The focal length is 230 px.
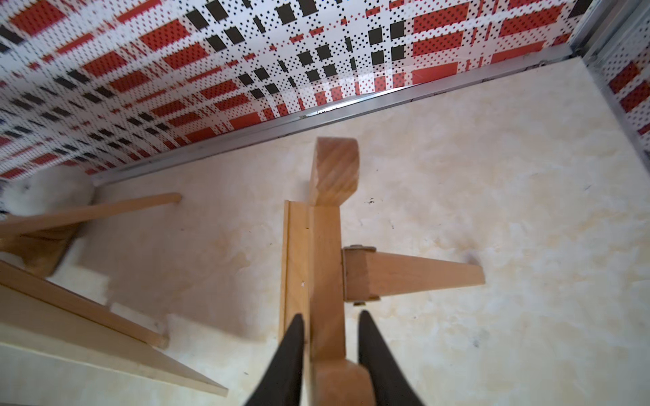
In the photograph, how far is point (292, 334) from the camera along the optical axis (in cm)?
8.2

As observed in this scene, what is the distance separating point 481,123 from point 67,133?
2.464 ft

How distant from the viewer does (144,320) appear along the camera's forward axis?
37.9 cm

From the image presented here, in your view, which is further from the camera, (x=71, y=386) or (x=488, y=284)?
(x=71, y=386)

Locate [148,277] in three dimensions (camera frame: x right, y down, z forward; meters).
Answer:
(-0.319, 0.129, 0.405)

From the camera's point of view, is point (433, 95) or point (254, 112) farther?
point (254, 112)

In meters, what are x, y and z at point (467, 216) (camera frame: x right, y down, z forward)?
(0.175, 0.019, 0.284)

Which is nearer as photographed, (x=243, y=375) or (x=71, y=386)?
(x=243, y=375)

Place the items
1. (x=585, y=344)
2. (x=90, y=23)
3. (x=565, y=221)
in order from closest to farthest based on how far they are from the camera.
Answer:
(x=585, y=344)
(x=565, y=221)
(x=90, y=23)

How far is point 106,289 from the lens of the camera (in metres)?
0.426

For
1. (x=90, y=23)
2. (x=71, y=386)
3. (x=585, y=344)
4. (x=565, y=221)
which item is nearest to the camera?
(x=585, y=344)

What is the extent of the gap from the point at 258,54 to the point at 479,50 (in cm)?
33.5

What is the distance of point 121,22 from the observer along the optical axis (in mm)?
289

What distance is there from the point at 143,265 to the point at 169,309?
4.15 inches

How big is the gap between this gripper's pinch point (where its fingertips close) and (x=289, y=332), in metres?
0.020

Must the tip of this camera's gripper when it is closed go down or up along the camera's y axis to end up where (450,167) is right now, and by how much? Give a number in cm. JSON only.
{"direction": "up", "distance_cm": 9.1}

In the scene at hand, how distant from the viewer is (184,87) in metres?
0.390

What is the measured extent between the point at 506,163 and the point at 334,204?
300 millimetres

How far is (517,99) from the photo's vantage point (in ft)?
1.017

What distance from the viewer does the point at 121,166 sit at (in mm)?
564

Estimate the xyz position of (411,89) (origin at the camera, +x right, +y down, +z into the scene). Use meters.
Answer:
(0.140, -0.170, 0.379)

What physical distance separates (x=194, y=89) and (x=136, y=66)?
0.079 m

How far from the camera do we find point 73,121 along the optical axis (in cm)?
43.2

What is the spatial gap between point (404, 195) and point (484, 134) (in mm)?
132

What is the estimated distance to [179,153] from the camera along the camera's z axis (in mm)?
502

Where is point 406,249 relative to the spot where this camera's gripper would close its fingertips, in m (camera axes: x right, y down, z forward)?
(0.101, 0.009, 0.199)

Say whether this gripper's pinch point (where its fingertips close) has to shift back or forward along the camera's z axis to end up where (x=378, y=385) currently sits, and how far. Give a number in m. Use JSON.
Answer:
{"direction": "back", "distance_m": 0.031}
